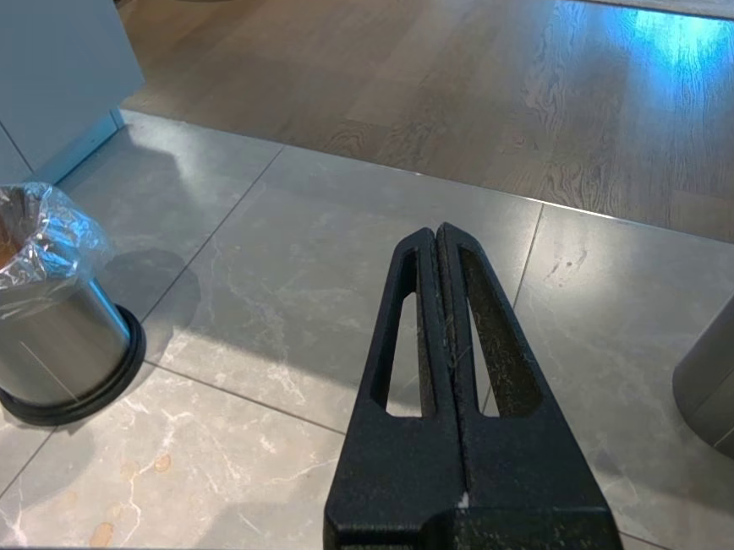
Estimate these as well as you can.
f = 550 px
The estimated depth of the spot at x=327, y=45 from the camera is 1.563 meters.
Along the camera's viewing axis, the spot at x=4, y=11 is 0.955 meters out.
In this image, the depth of the spot at x=363, y=321 is roughly 0.934 meters.
In camera coordinates, the spot at x=375, y=182 has a depth of 1.167 meters.
Going straight from the spot at x=428, y=120 to the spot at x=4, y=11 covers 0.858 meters.
Checking the spot at x=428, y=120 against the spot at x=729, y=522, the one with less depth is the spot at x=729, y=522.
Measured from the camera, the spot at x=74, y=291 is 0.724 meters away.
